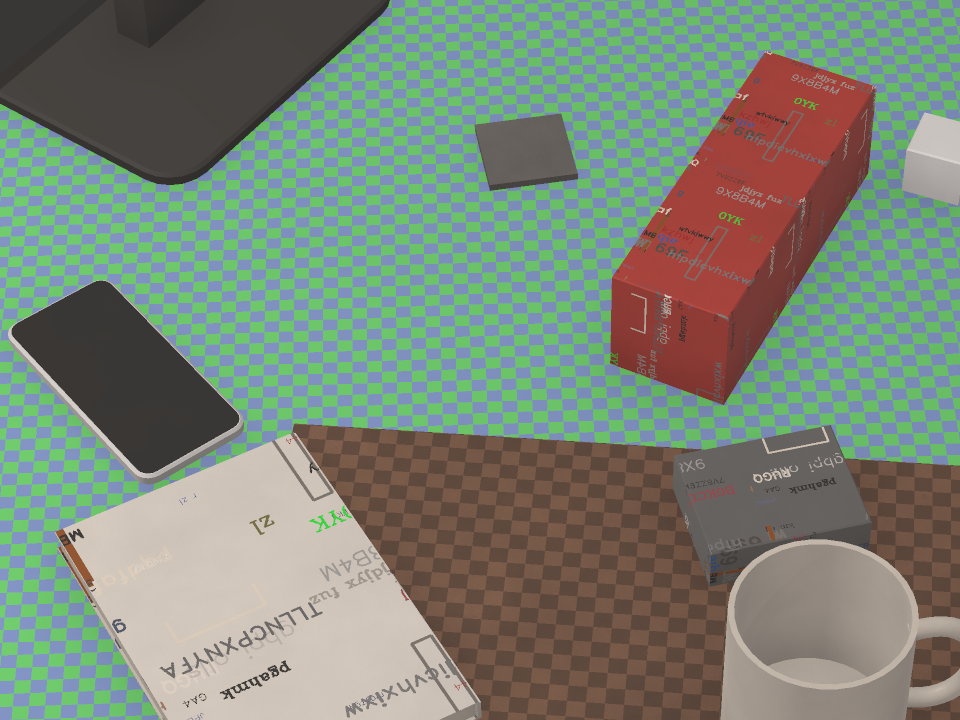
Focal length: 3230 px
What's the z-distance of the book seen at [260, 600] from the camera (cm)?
Around 165 cm.
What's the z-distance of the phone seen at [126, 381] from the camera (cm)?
Around 177 cm.
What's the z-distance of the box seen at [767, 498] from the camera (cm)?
Around 167 cm.
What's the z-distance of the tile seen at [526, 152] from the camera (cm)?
Around 189 cm.
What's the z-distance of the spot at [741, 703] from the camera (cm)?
Around 155 cm.
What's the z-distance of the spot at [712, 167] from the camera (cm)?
Around 178 cm.
